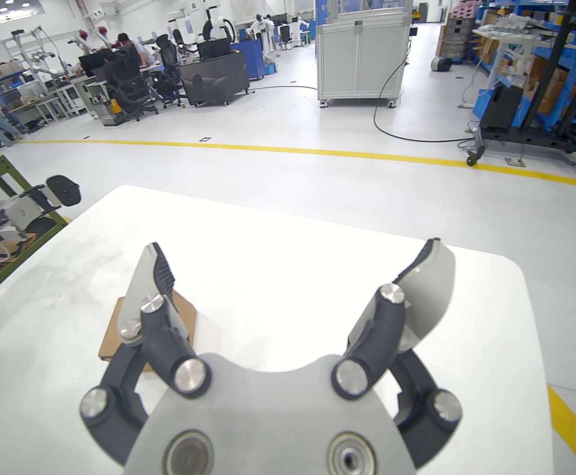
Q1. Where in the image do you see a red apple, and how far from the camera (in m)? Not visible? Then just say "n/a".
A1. n/a

